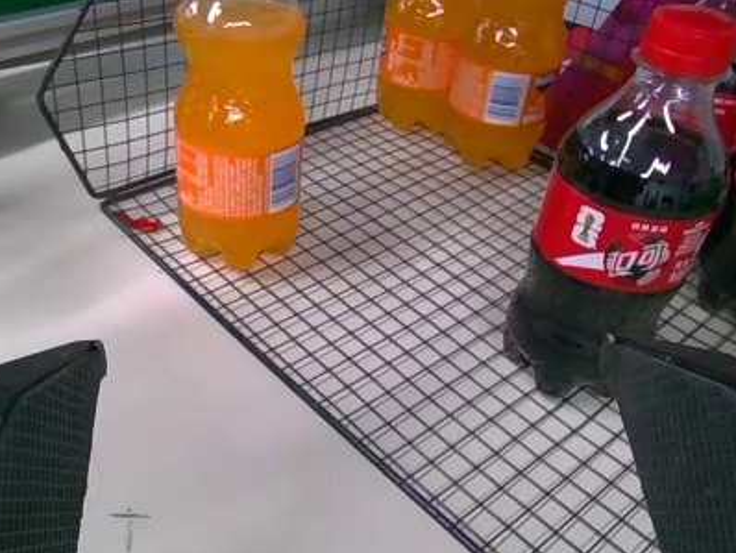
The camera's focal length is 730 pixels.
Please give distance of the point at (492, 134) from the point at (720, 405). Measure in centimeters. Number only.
39.4
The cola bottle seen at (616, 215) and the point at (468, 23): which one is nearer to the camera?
cola bottle seen at (616, 215)
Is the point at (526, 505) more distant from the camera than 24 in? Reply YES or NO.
NO.
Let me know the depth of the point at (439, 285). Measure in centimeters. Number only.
38.6
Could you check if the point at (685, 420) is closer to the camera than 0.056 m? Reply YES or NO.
NO.
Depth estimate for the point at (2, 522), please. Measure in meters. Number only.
0.064
